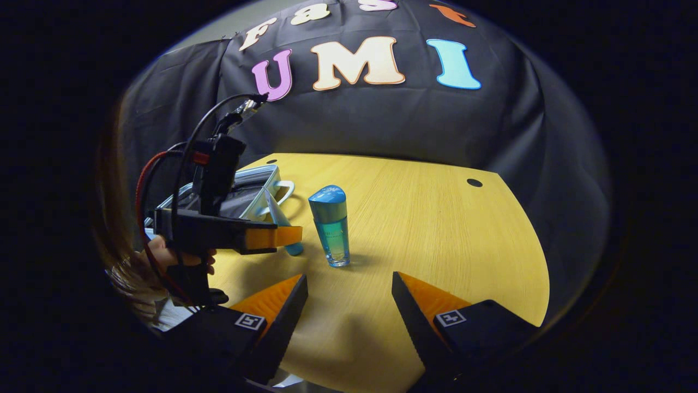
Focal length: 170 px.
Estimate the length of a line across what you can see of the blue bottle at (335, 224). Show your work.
Real span: about 4.0 cm
Endpoints: (317, 230), (347, 222)
Span in the image = sqrt((347 - 317)^2 + (230 - 222)^2) = 31 px
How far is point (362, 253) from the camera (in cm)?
30.3
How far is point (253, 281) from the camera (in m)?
0.25
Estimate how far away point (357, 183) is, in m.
0.53
